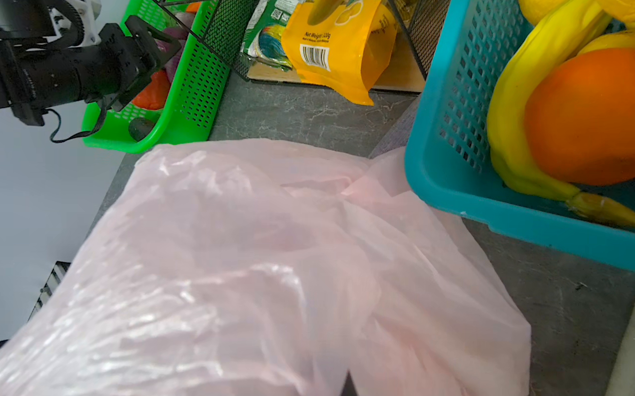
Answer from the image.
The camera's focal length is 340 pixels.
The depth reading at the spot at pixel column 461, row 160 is 261 mm.
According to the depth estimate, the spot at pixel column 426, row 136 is 227 mm from the camera.
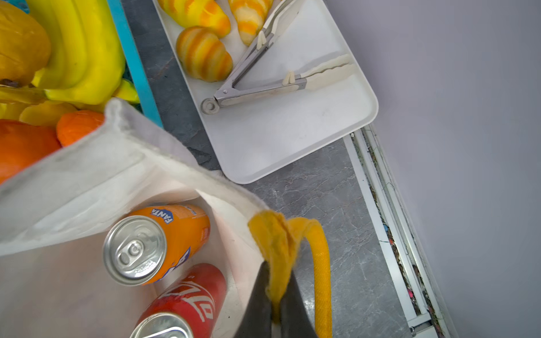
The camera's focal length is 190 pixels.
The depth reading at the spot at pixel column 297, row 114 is 309 mm.
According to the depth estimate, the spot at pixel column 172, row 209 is 164 mm from the camera.
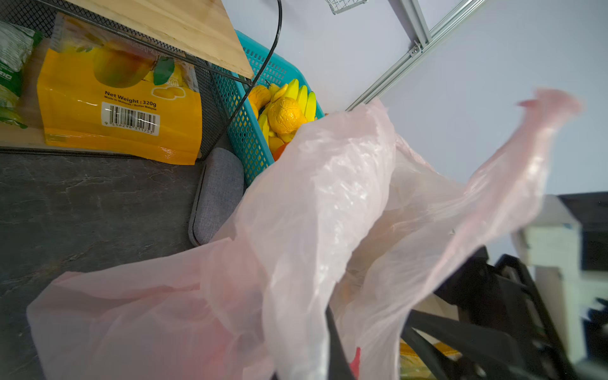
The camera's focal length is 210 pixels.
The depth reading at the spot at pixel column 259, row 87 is 506 mm.
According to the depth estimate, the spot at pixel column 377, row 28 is 589 mm from the camera.
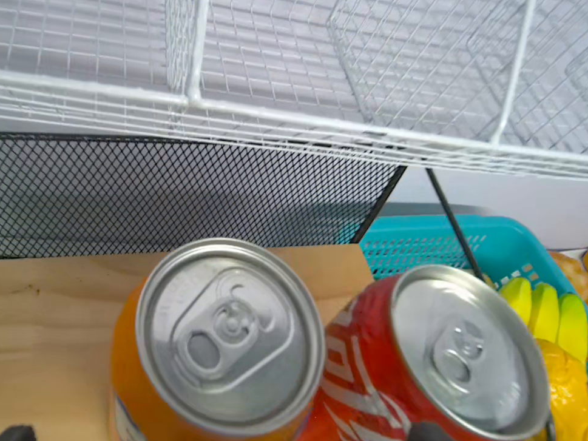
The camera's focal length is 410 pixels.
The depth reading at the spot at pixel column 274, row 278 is 128 mm.
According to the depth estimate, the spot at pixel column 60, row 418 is 176 mm from the camera.
